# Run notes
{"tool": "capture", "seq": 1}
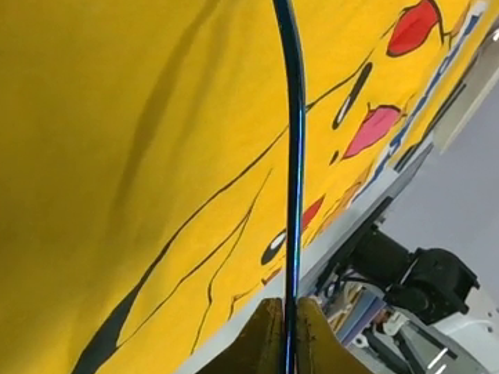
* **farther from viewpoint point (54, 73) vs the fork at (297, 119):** The fork at (297, 119)
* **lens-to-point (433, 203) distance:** 94.0 centimeters
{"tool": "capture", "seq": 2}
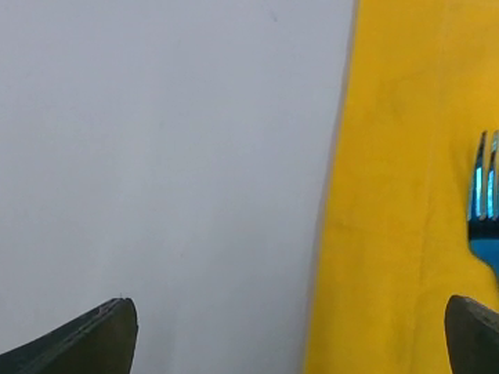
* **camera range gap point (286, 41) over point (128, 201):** 3.9 centimeters
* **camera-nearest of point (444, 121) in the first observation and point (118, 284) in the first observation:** Point (118, 284) in the first observation
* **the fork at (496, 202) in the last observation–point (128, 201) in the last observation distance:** 16.5 centimeters
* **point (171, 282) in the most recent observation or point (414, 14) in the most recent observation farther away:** Point (414, 14) in the most recent observation
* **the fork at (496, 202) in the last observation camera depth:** 23.3 centimeters
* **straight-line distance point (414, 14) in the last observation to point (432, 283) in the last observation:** 15.0 centimeters
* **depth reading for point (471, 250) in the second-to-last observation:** 93.1 centimeters
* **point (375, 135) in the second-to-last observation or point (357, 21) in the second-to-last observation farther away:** Point (375, 135) in the second-to-last observation
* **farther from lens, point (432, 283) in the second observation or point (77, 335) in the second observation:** Point (432, 283) in the second observation
